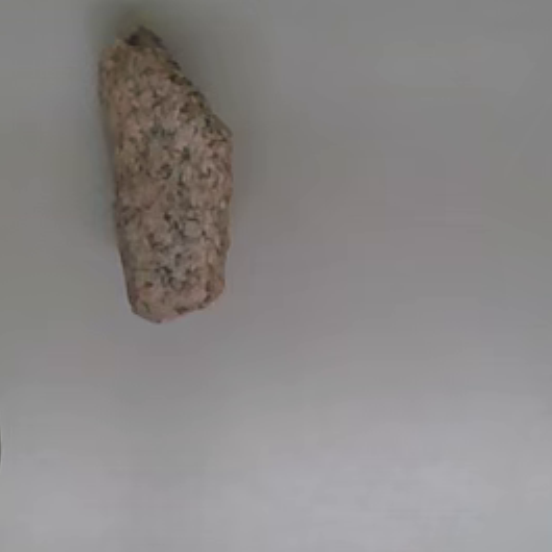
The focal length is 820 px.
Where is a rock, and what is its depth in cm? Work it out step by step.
Pixel: (169, 142)
Edges: (156, 39), (188, 312)
Size in pixels = sqrt((188 - 156)**2 + (312 - 39)**2) = 275 px
Physical size ~ 6.6 cm
Distance = focal length * physical size / size in pixels = 820 * 6.6 / 275 = 19.7 cm
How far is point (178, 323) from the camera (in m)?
0.232
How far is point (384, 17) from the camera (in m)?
0.213
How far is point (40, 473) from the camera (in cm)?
24.2
